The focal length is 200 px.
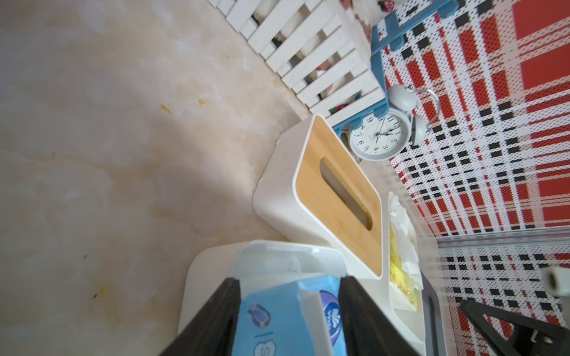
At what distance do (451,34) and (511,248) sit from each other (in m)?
0.742

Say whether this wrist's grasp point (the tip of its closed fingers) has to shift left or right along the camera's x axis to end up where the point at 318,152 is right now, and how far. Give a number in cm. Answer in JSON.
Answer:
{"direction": "right", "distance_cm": 3.2}

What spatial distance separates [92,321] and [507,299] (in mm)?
1019

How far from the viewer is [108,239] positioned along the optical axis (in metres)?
0.119

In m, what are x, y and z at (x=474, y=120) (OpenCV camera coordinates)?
(0.488, -0.136, 0.523)

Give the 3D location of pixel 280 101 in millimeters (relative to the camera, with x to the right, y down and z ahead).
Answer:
(-11, -98, 280)

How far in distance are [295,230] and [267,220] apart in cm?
2.9

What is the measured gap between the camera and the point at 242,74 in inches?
9.43

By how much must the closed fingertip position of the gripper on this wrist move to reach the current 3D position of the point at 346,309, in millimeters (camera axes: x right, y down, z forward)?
(25, 3, -10)

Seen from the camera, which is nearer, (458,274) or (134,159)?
(134,159)

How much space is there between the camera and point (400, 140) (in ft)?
1.189

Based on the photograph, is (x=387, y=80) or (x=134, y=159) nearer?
(x=134, y=159)

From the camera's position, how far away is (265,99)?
25.9 cm

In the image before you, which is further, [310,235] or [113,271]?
[310,235]

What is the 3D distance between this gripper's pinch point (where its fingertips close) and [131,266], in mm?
100

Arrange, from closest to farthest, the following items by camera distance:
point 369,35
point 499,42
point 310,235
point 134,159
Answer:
point 134,159, point 310,235, point 369,35, point 499,42

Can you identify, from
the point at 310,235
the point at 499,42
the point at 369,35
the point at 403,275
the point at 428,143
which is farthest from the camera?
the point at 428,143

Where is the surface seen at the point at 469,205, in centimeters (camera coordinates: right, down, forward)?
(63.7, 9.8, 70.2)

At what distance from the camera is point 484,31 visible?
0.405m

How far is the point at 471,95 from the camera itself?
489 mm

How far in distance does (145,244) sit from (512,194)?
36.88 inches

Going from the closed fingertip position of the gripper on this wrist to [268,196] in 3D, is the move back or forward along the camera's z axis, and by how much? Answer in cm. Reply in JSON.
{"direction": "forward", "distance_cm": 9.0}

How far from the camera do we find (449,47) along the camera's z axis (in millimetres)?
441

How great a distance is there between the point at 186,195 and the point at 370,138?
0.327 metres

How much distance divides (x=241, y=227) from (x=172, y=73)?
142 mm

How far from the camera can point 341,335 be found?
129 millimetres

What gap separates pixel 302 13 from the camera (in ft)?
0.756
